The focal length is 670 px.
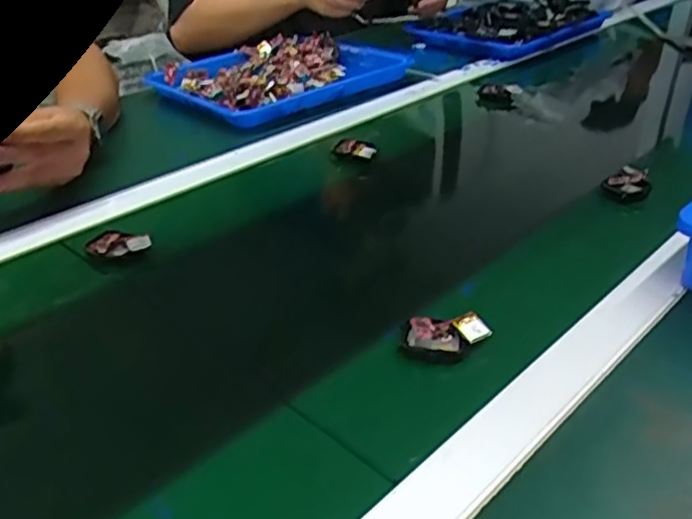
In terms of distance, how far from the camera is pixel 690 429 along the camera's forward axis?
0.40 meters

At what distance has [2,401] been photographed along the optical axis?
112.6 cm

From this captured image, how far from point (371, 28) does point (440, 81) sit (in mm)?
429

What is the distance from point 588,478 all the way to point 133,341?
3.631ft

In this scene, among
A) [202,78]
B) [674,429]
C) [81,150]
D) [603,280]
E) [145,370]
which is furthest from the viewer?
[145,370]

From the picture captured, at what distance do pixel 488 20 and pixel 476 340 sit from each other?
2.679 ft

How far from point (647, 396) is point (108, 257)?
427 millimetres

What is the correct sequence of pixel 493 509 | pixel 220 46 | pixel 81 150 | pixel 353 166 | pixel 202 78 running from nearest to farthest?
pixel 493 509 → pixel 81 150 → pixel 353 166 → pixel 202 78 → pixel 220 46

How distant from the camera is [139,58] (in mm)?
2231

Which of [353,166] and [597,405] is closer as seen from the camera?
[597,405]

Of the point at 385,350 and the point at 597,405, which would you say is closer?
the point at 597,405

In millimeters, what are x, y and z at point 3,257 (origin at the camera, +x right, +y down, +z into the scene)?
(-309, -1, 603)

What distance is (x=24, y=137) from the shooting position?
60.5cm

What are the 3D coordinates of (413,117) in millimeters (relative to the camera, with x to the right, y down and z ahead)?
(233, -488, 2300)

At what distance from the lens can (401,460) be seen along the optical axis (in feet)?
1.27

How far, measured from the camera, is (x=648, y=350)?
459mm

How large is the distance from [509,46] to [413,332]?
72.3cm

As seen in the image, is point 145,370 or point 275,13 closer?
point 275,13

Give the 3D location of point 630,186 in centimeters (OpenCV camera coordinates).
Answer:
(27.9, -7.1, 65.8)

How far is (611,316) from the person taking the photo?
1.566 feet

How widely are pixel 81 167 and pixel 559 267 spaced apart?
1.926ft

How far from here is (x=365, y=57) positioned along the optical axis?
3.475 feet

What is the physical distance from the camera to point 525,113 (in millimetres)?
1487
